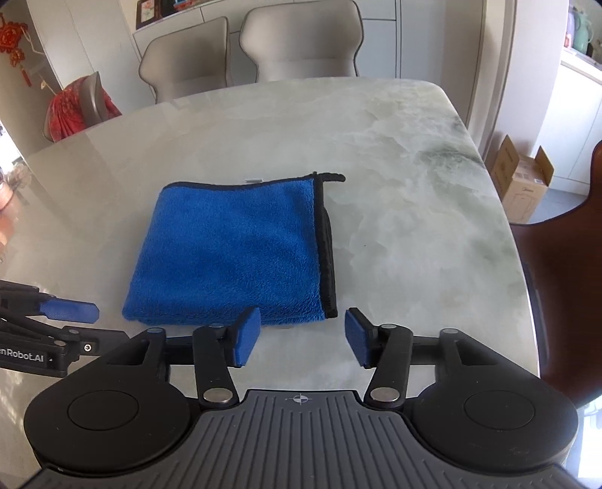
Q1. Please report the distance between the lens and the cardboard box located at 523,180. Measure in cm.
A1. It's 83.6 cm away.

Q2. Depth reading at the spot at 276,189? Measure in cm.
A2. Maybe 26.7 cm.

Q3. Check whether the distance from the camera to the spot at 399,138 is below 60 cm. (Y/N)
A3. Y.

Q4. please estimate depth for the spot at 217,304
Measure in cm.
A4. It's 20.0 cm away.

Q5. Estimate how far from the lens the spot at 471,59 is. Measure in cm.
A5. 86.9 cm from the camera.

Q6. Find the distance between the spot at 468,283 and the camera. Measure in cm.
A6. It's roughly 20.9 cm from the lens.

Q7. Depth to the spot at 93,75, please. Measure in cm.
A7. Somewhere near 79.3 cm.

